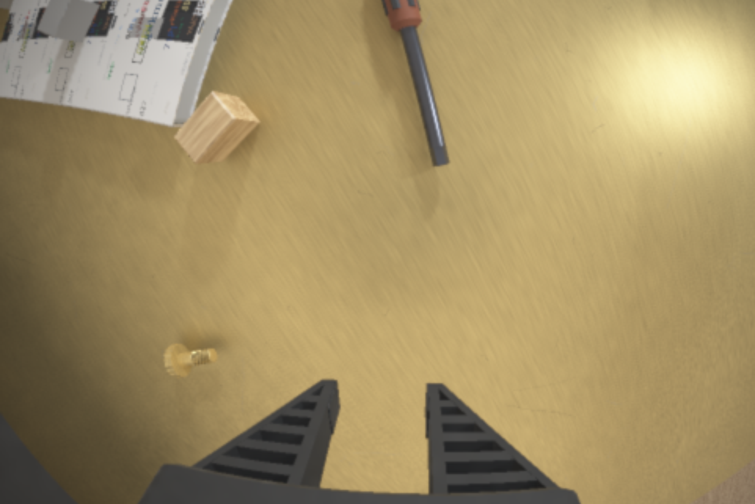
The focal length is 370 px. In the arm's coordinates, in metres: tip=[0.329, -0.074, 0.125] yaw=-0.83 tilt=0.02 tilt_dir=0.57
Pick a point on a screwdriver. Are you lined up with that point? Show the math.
Screwdriver: pixel (407, 25)
Spot straight below the gripper: (394, 295)
Error right in the image ≈ 0.006 m
Error up in the image ≈ 0.149 m
Image right, in the arm's axes = (cos(yaw), sin(yaw)) = (cos(-0.83), sin(-0.83)) = (0.675, -0.738)
Image up, in the arm's axes = (-sin(yaw), cos(yaw)) = (0.738, 0.675)
Move = error right · image right + error up · image up = 0.006 · (0.675, -0.738) + 0.149 · (0.738, 0.675) = (0.114, 0.096) m
Goal = tip + move = (0.329, -0.074) + (0.114, 0.096) = (0.443, 0.022) m
Distance to move = √(0.114² + 0.096²) = 0.149 m
Lined up (within 0.02 m)? 0.149 ≥ 0.02, so no
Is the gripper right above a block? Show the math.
Block: pixel (215, 127)
Spot straight below the gripper: (394, 295)
Error right in the image ≈ -0.086 m
Error up in the image ≈ 0.100 m
Image right, in the arm's axes = (cos(yaw), sin(yaw)) = (cos(-0.83), sin(-0.83)) = (0.675, -0.738)
Image up, in the arm's axes = (-sin(yaw), cos(yaw)) = (0.738, 0.675)
Move = error right · image right + error up · image up = -0.086 · (0.675, -0.738) + 0.100 · (0.738, 0.675) = (0.016, 0.131) m
Goal = tip + move = (0.329, -0.074) + (0.016, 0.131) = (0.345, 0.057) m
Distance to move = √(0.016² + 0.131²) = 0.132 m
Lined up (within 0.02 m)? 0.132 ≥ 0.02, so no
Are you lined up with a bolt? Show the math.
Bolt: pixel (182, 360)
Spot straight below the gripper: (394, 295)
Error right in the image ≈ -0.146 m
Error up in the image ≈ -0.044 m
Image right, in the arm's axes = (cos(yaw), sin(yaw)) = (cos(-0.83), sin(-0.83)) = (0.675, -0.738)
Image up, in the arm's axes = (-sin(yaw), cos(yaw)) = (0.738, 0.675)
Move = error right · image right + error up · image up = -0.146 · (0.675, -0.738) + (-0.044) · (0.738, 0.675) = (-0.131, 0.078) m
Goal = tip + move = (0.329, -0.074) + (-0.131, 0.078) = (0.198, 0.004) m
Distance to move = √((-0.131)² + 0.078²) = 0.152 m
Lined up (within 0.02 m)? 0.152 ≥ 0.02, so no
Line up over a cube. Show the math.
Cube: pixel (80, 32)
Spot straight below the gripper: (394, 295)
Error right in the image ≈ -0.202 m
Error up in the image ≈ 0.188 m
Image right, in the arm's axes = (cos(yaw), sin(yaw)) = (cos(-0.83), sin(-0.83)) = (0.675, -0.738)
Image up, in the arm's axes = (-sin(yaw), cos(yaw)) = (0.738, 0.675)
Move = error right · image right + error up · image up = -0.202 · (0.675, -0.738) + 0.188 · (0.738, 0.675) = (0.002, 0.276) m
Goal = tip + move = (0.329, -0.074) + (0.002, 0.276) = (0.331, 0.202) m
Distance to move = √(0.002² + 0.276²) = 0.276 m
Already lined up (within 0.02 m)? 0.276 ≥ 0.02, so no
